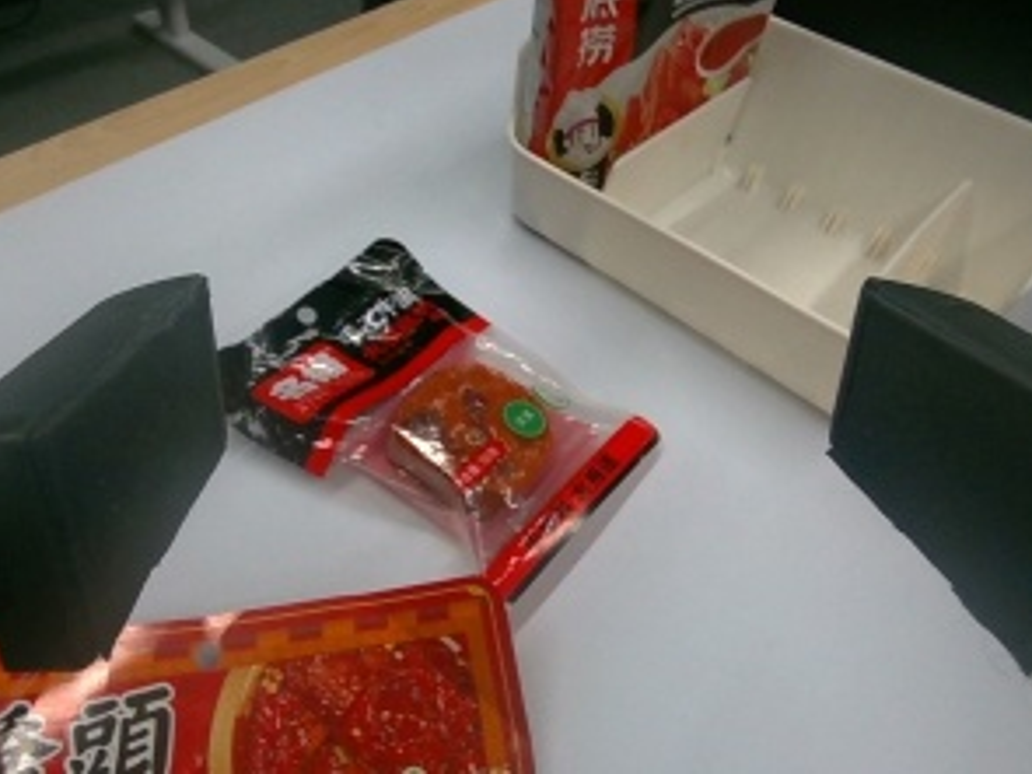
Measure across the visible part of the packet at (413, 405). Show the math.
True size: about 15.2 cm
Endpoints: (284, 312), (580, 525)
Size in pixels = sqrt((580 - 284)^2 + (525 - 312)^2) = 365 px
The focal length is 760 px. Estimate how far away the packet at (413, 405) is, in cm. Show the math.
Depth = focal length * true size / size in pixels = 760 * 15.2 / 365 = 31.6 cm
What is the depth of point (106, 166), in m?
0.409
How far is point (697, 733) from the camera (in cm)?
23.9
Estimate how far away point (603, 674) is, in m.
0.249
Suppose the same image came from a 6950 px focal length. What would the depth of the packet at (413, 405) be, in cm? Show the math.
Depth = focal length * true size / size in pixels = 6950 * 15.2 / 365 = 289.4 cm
